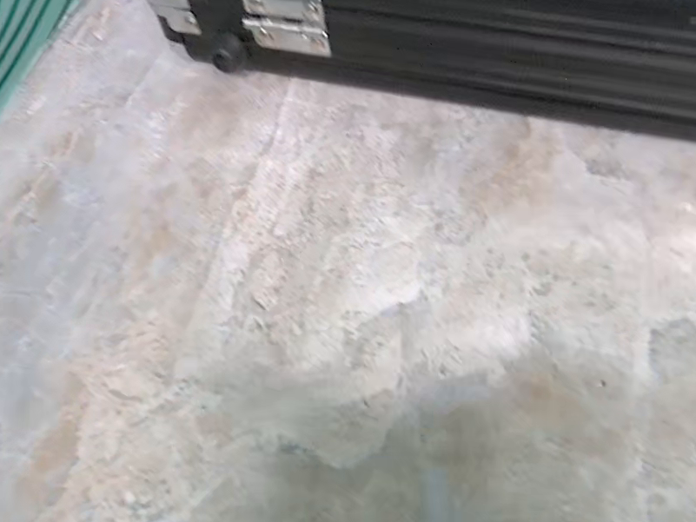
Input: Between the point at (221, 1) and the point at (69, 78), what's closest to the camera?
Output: The point at (221, 1)
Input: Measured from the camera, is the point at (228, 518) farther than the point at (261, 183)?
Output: No
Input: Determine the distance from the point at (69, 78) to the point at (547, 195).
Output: 212 millimeters
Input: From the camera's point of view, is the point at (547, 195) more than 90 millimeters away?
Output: Yes
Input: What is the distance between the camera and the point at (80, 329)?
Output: 201 millimeters
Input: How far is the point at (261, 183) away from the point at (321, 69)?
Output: 49 millimeters
